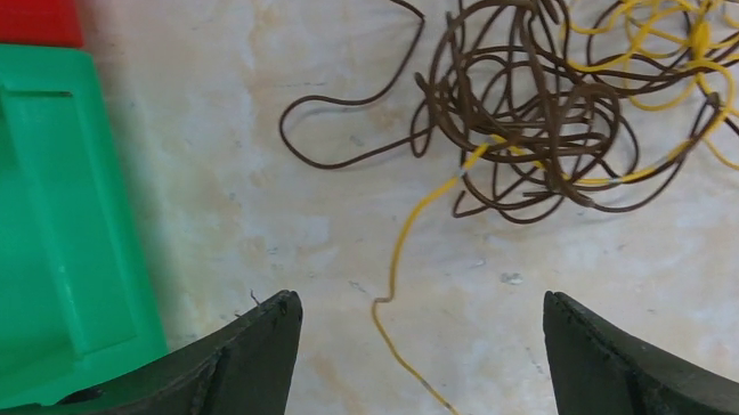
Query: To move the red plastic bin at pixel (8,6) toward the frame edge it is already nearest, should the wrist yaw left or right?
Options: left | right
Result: right
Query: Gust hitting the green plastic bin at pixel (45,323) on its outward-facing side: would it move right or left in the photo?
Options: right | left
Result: right
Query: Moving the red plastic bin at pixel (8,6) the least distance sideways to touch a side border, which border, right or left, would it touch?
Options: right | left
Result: left
